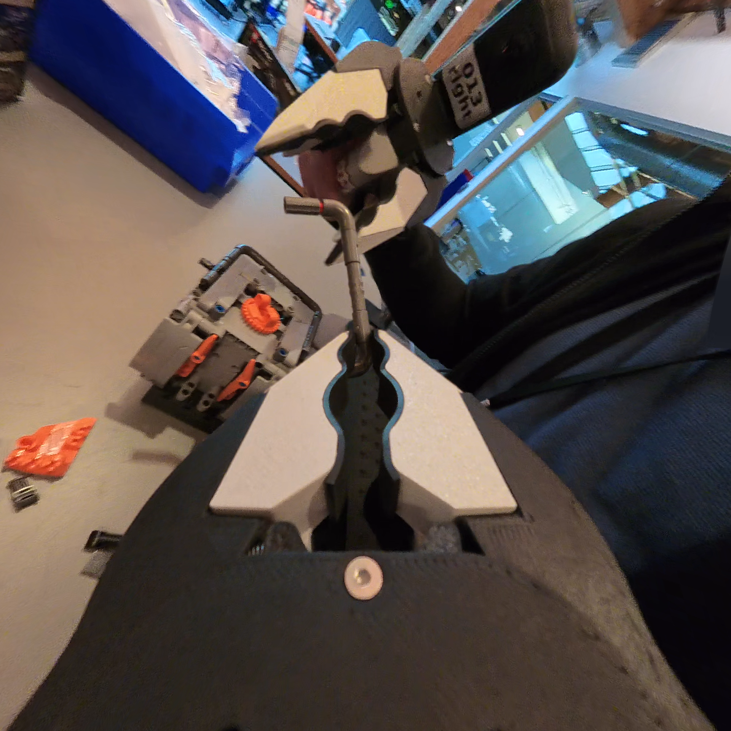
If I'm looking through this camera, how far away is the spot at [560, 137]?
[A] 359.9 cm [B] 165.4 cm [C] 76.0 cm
[A] 359.9 cm
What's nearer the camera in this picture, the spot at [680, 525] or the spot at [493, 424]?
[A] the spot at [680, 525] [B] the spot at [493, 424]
[B] the spot at [493, 424]
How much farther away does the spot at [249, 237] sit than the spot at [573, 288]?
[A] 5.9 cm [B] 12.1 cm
[B] 12.1 cm
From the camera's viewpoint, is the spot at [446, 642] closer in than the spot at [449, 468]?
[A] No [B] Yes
[B] Yes
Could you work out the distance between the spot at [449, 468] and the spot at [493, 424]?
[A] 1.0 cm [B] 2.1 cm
[B] 2.1 cm
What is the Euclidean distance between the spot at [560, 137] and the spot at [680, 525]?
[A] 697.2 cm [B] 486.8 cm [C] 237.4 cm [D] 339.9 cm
[B] 486.8 cm
